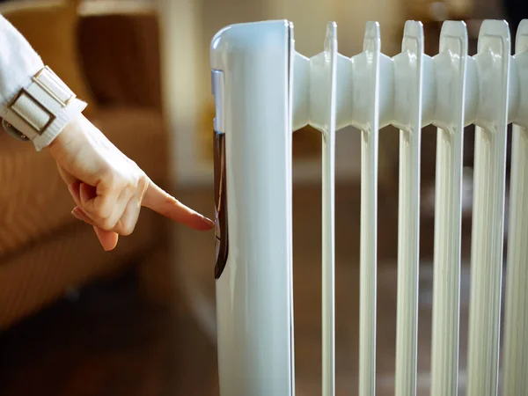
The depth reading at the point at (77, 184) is 40.8 inches.
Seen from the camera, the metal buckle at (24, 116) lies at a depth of 38.5 inches.
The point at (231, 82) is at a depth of 40.3 inches.
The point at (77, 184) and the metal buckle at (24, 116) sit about 3.7 inches from each other.
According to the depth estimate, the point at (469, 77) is 44.7 inches from the camera.
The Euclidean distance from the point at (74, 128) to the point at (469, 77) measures 17.2 inches.
